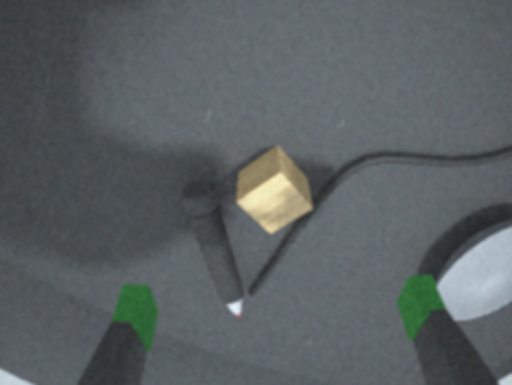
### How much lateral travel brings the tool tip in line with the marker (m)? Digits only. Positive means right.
-0.031

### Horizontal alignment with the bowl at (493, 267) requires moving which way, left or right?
right

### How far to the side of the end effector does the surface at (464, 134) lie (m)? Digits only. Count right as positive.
0.113

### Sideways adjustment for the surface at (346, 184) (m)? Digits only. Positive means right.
0.045

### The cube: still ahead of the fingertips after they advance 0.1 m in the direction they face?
No

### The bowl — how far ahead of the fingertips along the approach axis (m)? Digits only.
0.078

